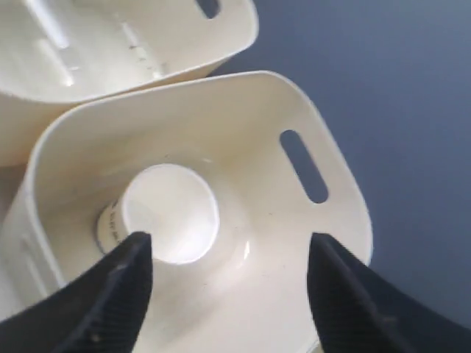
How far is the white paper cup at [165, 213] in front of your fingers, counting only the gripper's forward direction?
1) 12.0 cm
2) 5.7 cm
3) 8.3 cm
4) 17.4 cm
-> 1
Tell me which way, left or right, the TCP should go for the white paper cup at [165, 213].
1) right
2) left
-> 2
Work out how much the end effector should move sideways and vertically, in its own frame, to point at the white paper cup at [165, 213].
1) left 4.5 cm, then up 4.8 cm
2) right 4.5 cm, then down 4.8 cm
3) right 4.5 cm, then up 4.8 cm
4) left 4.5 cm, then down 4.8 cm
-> 4
